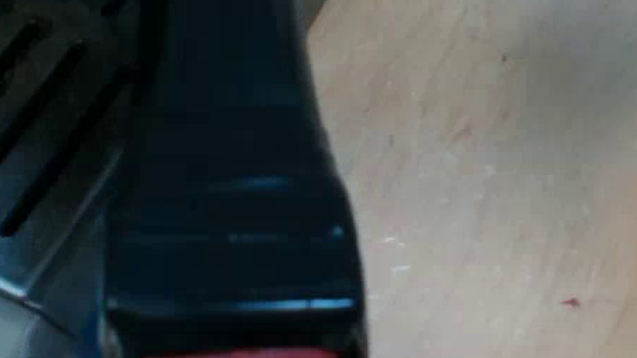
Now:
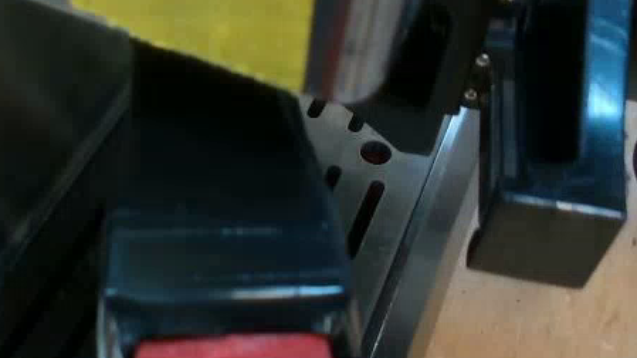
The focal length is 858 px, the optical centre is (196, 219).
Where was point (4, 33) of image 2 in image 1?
out of view
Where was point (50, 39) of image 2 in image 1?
out of view
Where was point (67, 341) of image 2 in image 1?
out of view
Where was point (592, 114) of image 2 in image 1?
out of view
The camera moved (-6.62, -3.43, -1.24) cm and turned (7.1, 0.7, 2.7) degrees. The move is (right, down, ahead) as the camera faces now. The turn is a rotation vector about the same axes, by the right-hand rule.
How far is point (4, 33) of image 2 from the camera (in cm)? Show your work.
Same point in image 1: out of view, so can't triangulate
Depth by eye ≈ 23.0 cm
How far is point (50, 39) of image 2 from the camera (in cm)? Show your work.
Same point in image 1: out of view, so can't triangulate
Depth by eye ≈ 25.5 cm
